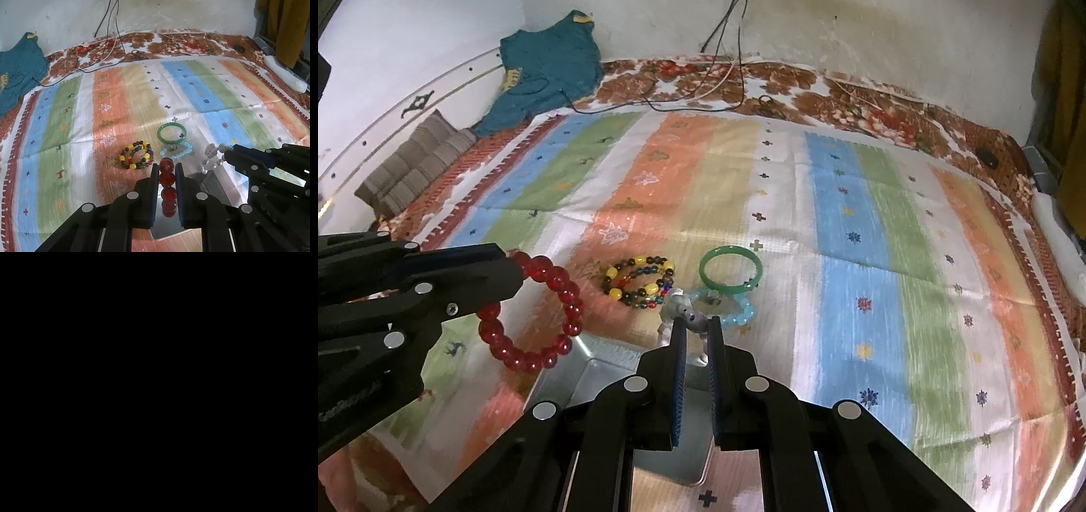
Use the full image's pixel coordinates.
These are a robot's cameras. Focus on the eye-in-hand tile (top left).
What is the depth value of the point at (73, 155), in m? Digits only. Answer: 0.328
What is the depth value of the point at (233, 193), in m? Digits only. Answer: 0.259
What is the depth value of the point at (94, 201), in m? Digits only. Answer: 0.254
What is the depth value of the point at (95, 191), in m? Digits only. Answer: 0.270
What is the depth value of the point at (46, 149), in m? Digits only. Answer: 0.337
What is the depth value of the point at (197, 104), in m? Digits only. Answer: 0.460
